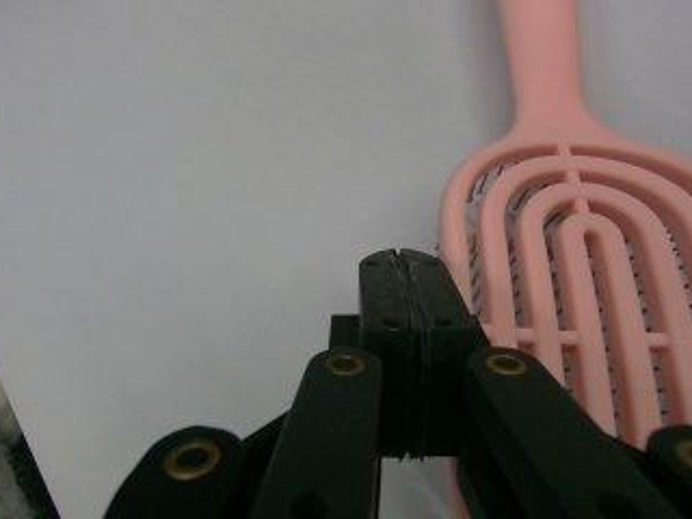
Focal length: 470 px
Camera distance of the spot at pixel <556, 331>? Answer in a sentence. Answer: From where the picture was taken, the spot at pixel <556, 331> is about 0.086 metres away.
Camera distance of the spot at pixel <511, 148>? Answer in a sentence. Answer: From where the picture was taken, the spot at pixel <511, 148> is about 0.107 metres away.
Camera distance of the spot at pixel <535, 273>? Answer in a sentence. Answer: From where the picture was taken, the spot at pixel <535, 273> is about 0.088 metres away.
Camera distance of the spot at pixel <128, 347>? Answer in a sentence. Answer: From where the picture was taken, the spot at pixel <128, 347> is about 0.152 metres away.
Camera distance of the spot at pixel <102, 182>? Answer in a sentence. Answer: From where the picture was taken, the spot at pixel <102, 182> is about 0.179 metres away.
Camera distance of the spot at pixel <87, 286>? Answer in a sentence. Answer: From where the picture was taken, the spot at pixel <87, 286> is about 0.163 metres away.
